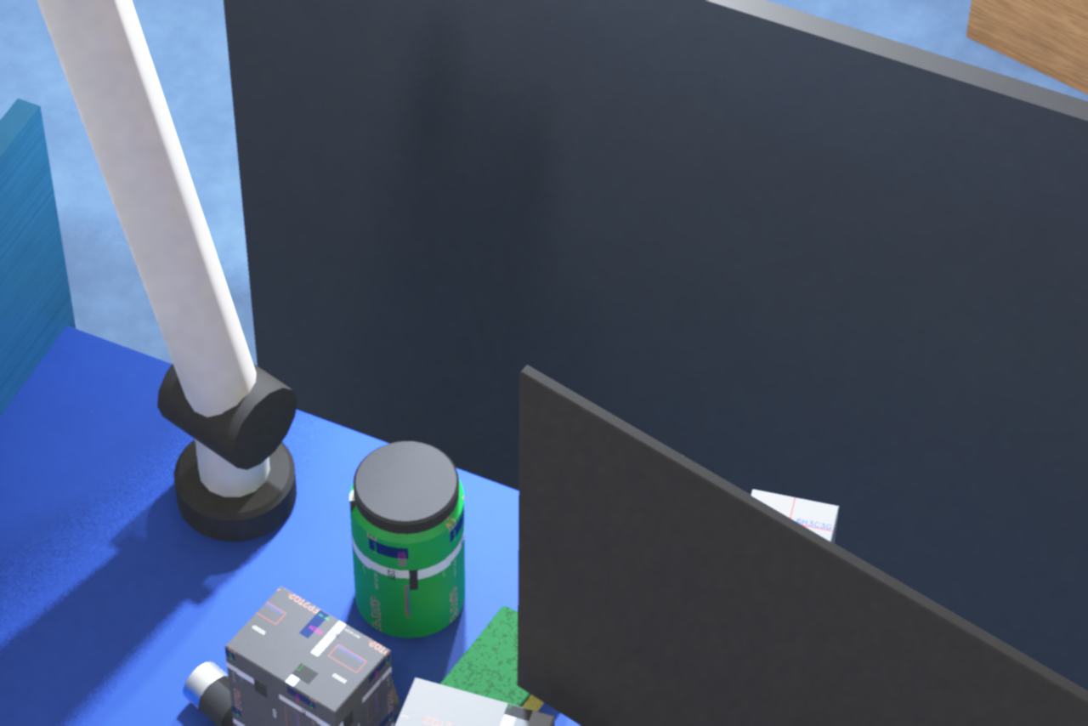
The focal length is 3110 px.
Which has the lower depth value, pixel (x=649, y=342) or pixel (x=339, y=655)?

pixel (x=339, y=655)

If you stretched a string from the jar at (x=408, y=539) straight to pixel (x=385, y=609), how long would it be? [centimeters] Roughly is fine. Don't use digits.

nine centimetres

Estimate depth: the jar at (x=408, y=539). [centimeters] Roughly is fine. Don't use digits.

two hundred twenty-five centimetres

